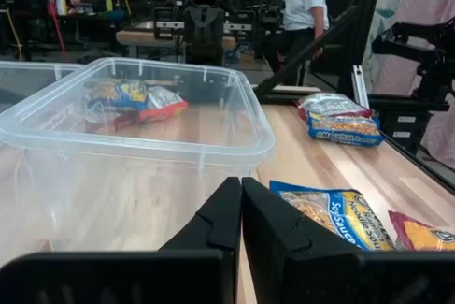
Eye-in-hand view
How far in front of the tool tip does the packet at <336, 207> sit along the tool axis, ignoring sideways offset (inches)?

7.2 in

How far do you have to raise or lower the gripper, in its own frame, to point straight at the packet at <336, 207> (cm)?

down 12.5 cm

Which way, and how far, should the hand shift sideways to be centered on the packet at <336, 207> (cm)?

right 12.3 cm

